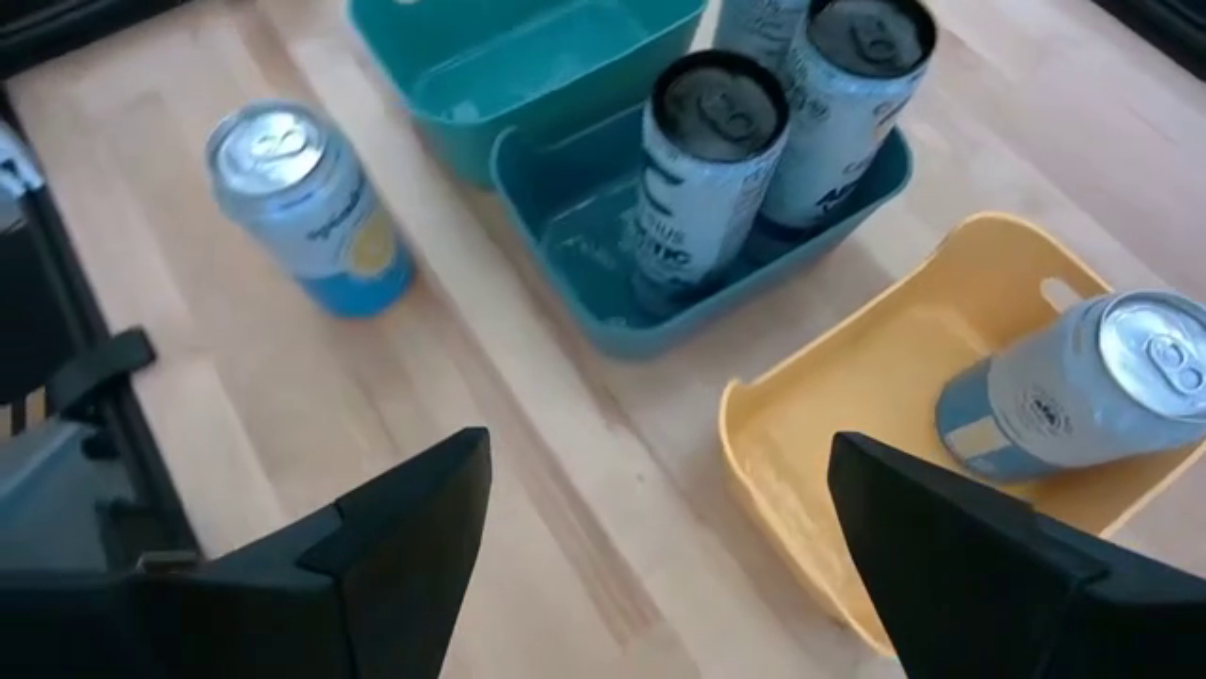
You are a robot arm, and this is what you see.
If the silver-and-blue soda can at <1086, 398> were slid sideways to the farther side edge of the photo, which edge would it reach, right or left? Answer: left
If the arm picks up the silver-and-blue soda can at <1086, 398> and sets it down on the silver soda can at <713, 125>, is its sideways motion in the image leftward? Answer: yes
